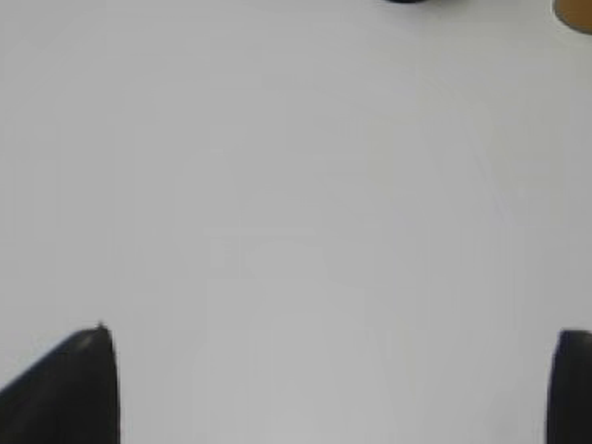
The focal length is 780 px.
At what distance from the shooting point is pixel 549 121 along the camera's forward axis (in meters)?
0.45

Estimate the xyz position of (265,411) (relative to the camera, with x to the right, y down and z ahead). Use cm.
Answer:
(-1.4, 8.6, 36.4)

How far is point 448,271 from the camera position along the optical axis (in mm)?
398

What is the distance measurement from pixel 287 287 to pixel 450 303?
8.1 cm

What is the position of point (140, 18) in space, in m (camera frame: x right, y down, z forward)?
(-0.108, -0.142, 0.546)

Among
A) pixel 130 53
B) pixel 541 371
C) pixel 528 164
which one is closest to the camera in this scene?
pixel 541 371

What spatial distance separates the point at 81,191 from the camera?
454mm

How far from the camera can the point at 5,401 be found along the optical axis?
9.6 cm

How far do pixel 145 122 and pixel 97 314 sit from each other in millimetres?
134

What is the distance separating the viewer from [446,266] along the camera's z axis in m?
0.40

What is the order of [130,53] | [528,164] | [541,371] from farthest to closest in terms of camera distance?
[130,53] > [528,164] > [541,371]

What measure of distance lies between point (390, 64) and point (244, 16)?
113mm

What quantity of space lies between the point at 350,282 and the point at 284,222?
5.3 centimetres

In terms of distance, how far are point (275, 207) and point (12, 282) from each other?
0.14 m

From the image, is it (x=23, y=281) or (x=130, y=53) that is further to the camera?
(x=130, y=53)

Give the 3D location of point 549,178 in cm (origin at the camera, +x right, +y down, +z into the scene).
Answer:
(13.8, -2.4, 42.6)

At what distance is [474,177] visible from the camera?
43.2cm

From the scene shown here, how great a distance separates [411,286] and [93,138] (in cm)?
21.5

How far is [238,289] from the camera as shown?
1.327ft

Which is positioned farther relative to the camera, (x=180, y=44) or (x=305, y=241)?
(x=180, y=44)

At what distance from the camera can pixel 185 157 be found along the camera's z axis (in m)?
0.46

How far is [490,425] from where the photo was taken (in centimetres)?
35.0

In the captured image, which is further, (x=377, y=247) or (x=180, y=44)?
(x=180, y=44)
